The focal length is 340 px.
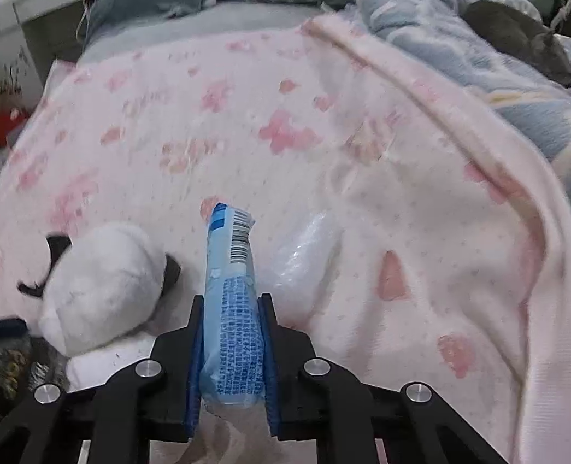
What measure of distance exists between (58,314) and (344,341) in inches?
5.52

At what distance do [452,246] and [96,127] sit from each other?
36.8 cm

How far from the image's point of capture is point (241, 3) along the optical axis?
789 mm

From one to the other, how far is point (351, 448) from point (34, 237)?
0.272m

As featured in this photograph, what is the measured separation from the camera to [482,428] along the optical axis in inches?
4.98

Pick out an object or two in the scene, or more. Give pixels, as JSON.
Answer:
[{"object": "clear plastic scrap", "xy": [307, 252]}, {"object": "blue blanket", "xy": [561, 94]}]

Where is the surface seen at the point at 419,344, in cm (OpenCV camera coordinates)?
(7.5, 6.0, 16.6)

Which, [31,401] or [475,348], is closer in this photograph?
[31,401]

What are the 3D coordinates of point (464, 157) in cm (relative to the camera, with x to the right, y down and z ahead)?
(11.8, -4.6, 19.2)

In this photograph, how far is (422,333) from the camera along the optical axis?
17.0cm

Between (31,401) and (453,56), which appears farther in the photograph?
(453,56)

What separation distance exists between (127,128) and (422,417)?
359mm

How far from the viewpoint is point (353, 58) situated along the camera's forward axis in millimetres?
321

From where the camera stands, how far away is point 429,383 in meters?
0.149

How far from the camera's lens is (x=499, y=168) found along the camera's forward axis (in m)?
0.163

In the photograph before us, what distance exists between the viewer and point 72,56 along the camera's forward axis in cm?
133.4

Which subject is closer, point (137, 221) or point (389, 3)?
point (137, 221)

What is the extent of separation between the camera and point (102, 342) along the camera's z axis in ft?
0.421
